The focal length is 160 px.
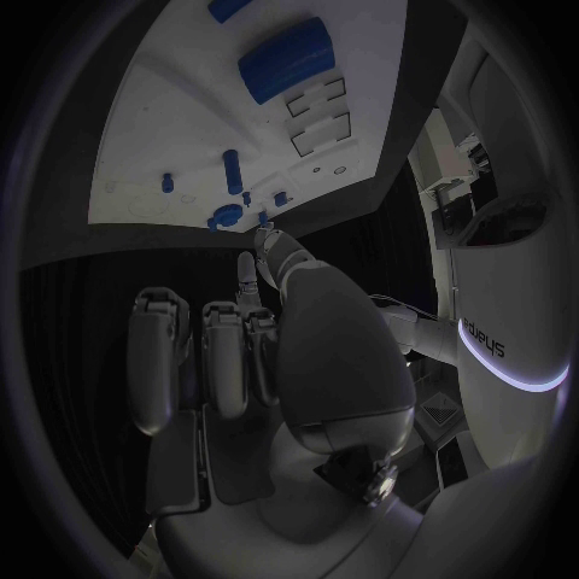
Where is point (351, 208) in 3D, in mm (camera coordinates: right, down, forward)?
(248, -239, 545)

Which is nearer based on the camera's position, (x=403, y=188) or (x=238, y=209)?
(x=238, y=209)

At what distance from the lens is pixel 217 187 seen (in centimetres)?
21.6

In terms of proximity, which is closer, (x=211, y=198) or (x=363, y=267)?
(x=211, y=198)

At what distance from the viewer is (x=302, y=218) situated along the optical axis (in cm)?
54.4

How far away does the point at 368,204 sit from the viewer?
1.759ft

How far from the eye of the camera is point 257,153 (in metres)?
0.17

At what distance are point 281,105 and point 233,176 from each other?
78 mm

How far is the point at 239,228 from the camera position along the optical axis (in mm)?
458

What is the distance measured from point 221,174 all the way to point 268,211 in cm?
21.0

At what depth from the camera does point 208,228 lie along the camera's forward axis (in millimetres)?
374

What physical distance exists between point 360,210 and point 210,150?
24.46 inches

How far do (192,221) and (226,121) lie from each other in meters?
0.24

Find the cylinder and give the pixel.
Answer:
(286,59)

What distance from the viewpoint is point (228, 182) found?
0.15m

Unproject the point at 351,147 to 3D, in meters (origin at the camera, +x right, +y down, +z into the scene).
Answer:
(0.103, -0.174, 0.203)

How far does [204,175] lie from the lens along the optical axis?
17.4cm

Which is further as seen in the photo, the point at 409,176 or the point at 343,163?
the point at 409,176
